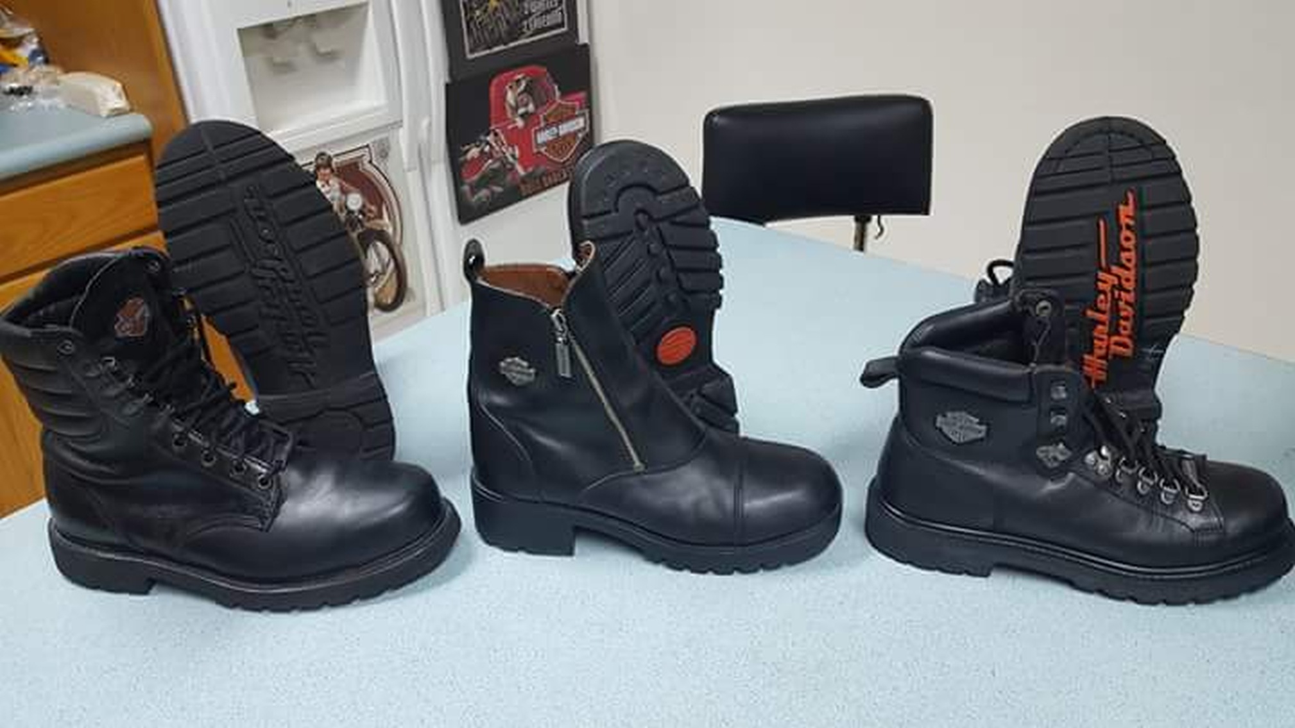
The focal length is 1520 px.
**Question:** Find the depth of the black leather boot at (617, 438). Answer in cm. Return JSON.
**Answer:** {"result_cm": 130.9}

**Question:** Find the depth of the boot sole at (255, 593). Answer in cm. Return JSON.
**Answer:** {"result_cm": 128.7}

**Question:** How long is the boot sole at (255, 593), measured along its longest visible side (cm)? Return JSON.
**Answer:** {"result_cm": 32.7}

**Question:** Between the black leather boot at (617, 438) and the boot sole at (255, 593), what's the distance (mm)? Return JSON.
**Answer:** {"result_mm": 332}

